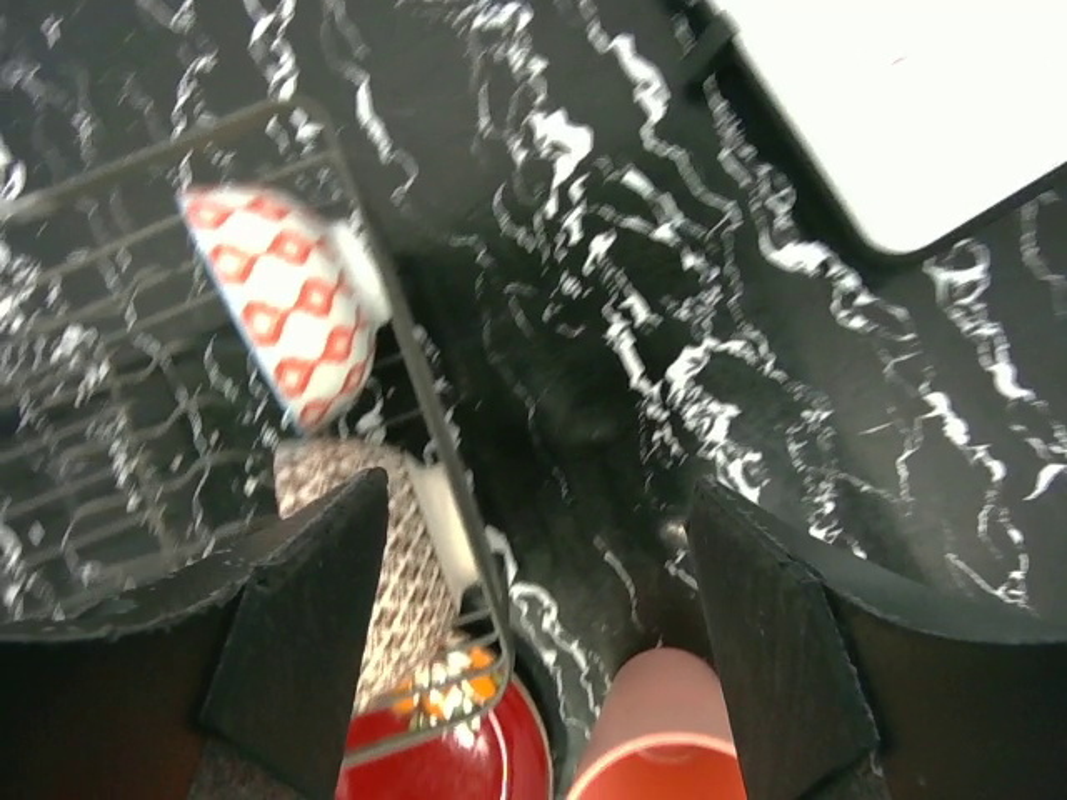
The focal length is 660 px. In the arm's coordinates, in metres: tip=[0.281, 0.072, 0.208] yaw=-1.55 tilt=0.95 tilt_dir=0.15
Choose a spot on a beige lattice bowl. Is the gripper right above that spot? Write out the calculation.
Beige lattice bowl: at (417, 604)
Where the gripper would land: (605, 468)
Error right in the picture ≈ -0.060 m
Error up in the picture ≈ -0.046 m
Picture right, in the arm's axes = (cos(yaw), sin(yaw)) = (cos(-1.55), sin(-1.55)) = (0.021, -1.000)
Picture up, in the arm's axes = (-sin(yaw), cos(yaw)) = (1.000, 0.021)
Move = error right · picture right + error up · picture up = -0.060 · (0.021, -1.000) + (-0.046) · (1.000, 0.021) = (-0.047, 0.059) m
New position = tip + move = (0.281, 0.072) + (-0.047, 0.059) = (0.234, 0.131) m
Length of the move = √((-0.047)² + 0.059²) = 0.075 m
Lined up (within 0.02 m)? 0.075 ≥ 0.02, so no
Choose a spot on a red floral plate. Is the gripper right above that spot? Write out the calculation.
Red floral plate: at (494, 759)
Where the gripper would land: (605, 468)
Error right in the picture ≈ -0.060 m
Error up in the picture ≈ -0.151 m
Picture right, in the arm's axes = (cos(yaw), sin(yaw)) = (cos(-1.55), sin(-1.55)) = (0.021, -1.000)
Picture up, in the arm's axes = (-sin(yaw), cos(yaw)) = (1.000, 0.021)
Move = error right · picture right + error up · picture up = -0.060 · (0.021, -1.000) + (-0.151) · (1.000, 0.021) = (-0.152, 0.057) m
New position = tip + move = (0.281, 0.072) + (-0.152, 0.057) = (0.129, 0.129) m
Length of the move = √((-0.152)² + 0.057²) = 0.162 m
Lined up (within 0.02 m)? 0.162 ≥ 0.02, so no
